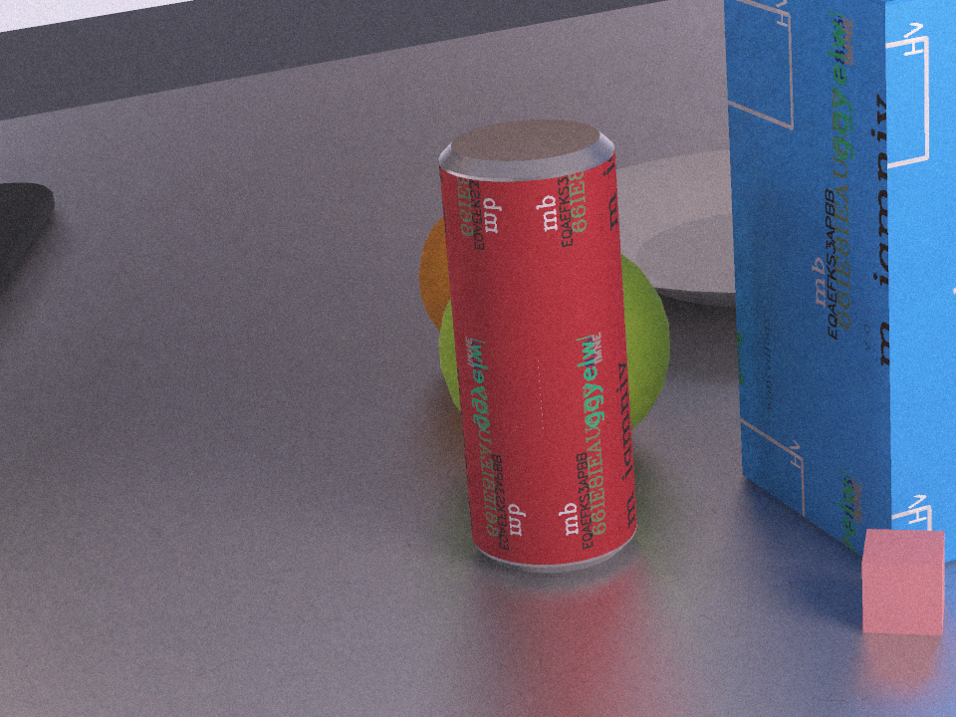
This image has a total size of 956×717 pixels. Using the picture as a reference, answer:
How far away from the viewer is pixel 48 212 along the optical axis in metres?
1.095

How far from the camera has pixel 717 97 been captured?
1214 mm

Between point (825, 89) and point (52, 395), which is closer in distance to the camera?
point (825, 89)

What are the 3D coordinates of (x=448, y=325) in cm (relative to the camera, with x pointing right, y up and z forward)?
(-1.0, 1.1, 76.2)

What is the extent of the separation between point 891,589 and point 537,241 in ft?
0.470

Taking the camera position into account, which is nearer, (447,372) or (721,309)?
(447,372)

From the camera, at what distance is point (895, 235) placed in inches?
25.02

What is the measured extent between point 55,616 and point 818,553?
239 mm

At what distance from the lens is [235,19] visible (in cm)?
509.7

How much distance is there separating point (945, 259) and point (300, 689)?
0.735 ft

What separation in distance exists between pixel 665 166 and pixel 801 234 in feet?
1.163

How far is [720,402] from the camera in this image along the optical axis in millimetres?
813

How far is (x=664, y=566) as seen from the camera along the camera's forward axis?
0.695 metres

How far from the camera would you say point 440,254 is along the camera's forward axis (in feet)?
2.767

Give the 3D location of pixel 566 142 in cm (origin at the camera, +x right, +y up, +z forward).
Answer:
(2.6, 6.4, 66.2)

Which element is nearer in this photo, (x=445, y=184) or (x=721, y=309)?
(x=445, y=184)

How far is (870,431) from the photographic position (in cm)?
66.7
